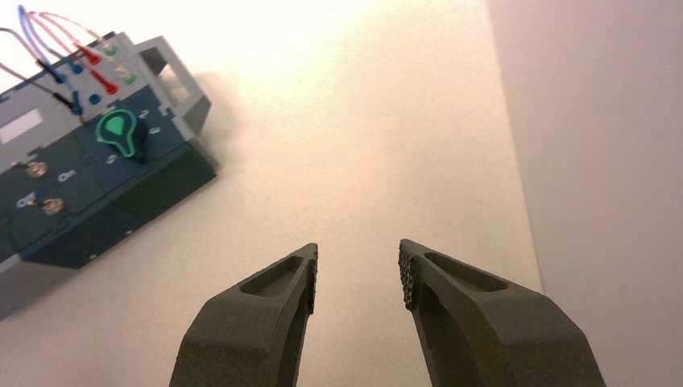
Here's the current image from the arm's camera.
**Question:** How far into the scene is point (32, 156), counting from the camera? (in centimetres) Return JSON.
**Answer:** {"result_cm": 38.4}

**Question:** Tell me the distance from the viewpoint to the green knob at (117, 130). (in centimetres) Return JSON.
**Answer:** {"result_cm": 36.3}

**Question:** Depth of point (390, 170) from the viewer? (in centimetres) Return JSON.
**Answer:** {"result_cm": 44.3}

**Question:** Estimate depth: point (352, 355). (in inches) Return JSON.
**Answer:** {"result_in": 14.6}

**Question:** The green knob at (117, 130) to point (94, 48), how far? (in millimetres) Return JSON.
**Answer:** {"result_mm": 158}

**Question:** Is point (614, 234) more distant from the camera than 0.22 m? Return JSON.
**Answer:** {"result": true}

